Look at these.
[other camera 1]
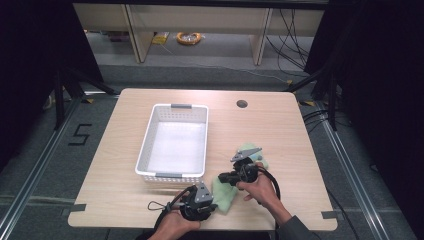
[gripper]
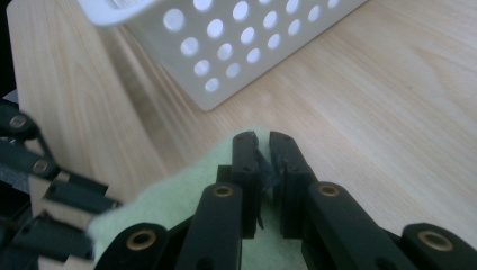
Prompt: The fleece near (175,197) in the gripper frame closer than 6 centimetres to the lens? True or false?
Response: false

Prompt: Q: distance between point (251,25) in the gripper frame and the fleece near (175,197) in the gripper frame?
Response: 9.6 centimetres

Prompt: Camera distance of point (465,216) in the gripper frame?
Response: 10.3 centimetres

